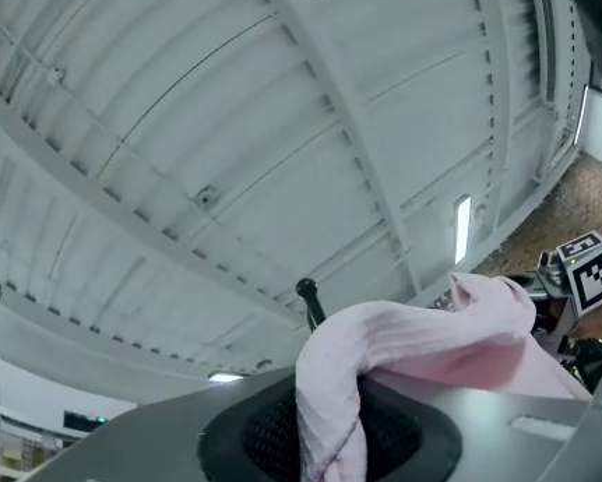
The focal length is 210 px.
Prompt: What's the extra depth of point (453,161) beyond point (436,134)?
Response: Something like 0.24 metres.

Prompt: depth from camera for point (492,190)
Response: That's 2.25 metres.

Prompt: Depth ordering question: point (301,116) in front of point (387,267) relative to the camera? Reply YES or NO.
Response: YES

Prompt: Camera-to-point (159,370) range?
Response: I'd say 1.98 metres.

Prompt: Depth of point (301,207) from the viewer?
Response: Roughly 1.59 metres.

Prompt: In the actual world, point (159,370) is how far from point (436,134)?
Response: Straight line: 3.76 metres.

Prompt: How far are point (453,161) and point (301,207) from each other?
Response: That's roughly 1.65 metres.

